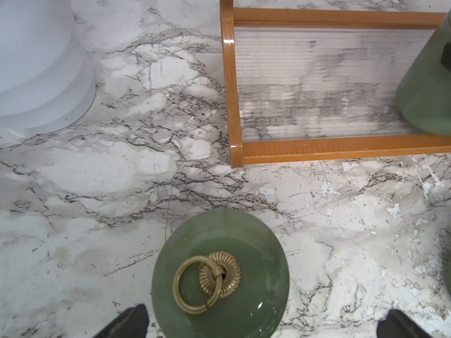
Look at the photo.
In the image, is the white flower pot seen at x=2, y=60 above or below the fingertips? above
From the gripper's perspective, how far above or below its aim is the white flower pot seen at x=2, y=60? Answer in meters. 0.080 up
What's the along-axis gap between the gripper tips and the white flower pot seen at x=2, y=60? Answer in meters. 0.111
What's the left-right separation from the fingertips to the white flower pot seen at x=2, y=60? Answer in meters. 0.166 to the left
